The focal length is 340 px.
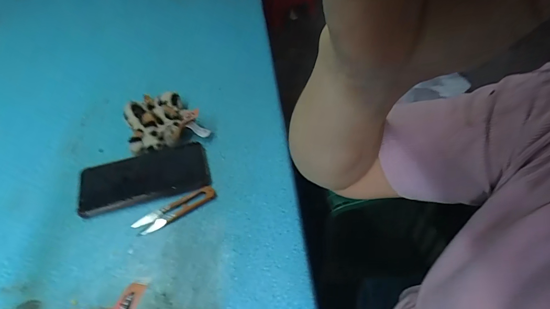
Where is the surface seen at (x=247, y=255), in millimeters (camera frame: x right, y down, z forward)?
(-31, 116, 393)

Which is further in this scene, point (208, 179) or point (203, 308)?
point (208, 179)

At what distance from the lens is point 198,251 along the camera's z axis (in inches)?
15.59

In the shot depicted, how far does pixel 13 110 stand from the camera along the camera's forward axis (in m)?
0.58

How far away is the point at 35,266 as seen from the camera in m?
0.40

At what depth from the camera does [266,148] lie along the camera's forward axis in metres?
0.51

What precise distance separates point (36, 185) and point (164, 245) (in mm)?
221

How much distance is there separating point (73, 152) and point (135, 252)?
0.694ft

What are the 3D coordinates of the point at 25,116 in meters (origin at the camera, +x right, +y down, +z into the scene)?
(-0.421, -0.064, 0.579)

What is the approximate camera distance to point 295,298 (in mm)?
358

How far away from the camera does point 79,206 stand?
438mm

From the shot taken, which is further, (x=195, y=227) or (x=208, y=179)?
(x=208, y=179)

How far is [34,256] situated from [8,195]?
0.407 ft

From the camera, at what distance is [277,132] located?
0.53 metres

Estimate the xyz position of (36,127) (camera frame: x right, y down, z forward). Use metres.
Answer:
(-0.384, -0.043, 0.552)

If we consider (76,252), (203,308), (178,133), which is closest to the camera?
(203,308)

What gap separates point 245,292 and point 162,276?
0.314 feet

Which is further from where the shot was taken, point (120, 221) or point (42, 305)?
point (120, 221)

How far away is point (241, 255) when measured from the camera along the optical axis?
0.39 meters

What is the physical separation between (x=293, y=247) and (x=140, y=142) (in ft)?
0.88

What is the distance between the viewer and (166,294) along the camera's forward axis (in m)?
0.36

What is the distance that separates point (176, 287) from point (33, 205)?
238 mm

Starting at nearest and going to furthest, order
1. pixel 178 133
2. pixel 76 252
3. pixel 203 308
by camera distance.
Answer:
pixel 203 308 → pixel 76 252 → pixel 178 133
